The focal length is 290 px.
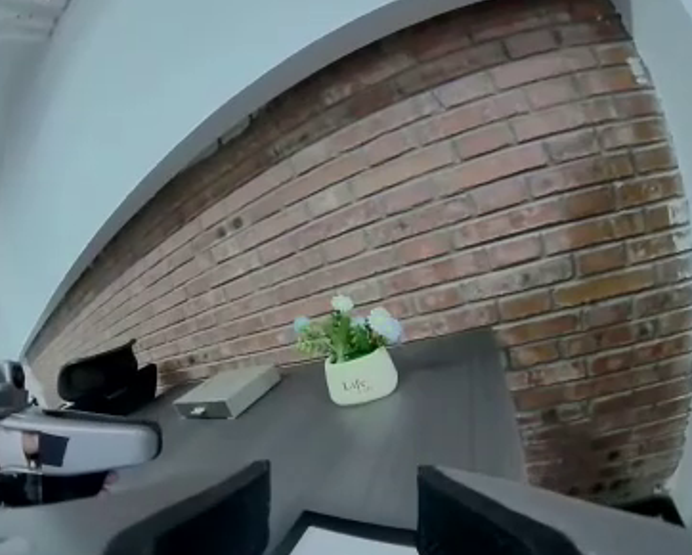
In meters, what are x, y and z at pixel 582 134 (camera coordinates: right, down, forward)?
(0.461, -0.298, 0.468)

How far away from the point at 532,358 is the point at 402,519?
51.6cm

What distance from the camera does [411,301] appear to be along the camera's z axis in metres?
0.648

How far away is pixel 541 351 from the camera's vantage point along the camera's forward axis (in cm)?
55.6

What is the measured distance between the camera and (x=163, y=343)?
40.32 inches

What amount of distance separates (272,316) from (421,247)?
0.444 meters

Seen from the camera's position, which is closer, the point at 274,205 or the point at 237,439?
the point at 237,439

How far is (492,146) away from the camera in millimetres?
538

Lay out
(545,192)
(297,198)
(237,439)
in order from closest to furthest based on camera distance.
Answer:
(237,439) → (545,192) → (297,198)

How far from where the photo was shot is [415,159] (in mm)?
598

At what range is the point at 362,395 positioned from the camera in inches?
17.47

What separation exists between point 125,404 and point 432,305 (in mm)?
1076

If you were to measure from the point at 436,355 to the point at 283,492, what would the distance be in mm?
386

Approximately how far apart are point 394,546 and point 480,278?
0.528 m

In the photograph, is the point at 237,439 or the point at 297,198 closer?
the point at 237,439

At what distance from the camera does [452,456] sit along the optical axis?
0.267 m

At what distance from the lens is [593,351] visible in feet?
1.681

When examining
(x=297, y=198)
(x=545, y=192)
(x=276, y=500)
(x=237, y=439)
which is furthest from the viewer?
(x=297, y=198)

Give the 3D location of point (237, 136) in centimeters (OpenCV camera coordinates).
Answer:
(-28.8, -38.8, 74.1)

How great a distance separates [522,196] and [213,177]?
0.785 meters

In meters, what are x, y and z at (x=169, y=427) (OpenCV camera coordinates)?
(-0.448, 0.364, 0.594)

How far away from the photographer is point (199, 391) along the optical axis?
662 millimetres

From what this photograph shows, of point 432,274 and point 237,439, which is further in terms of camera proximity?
point 432,274
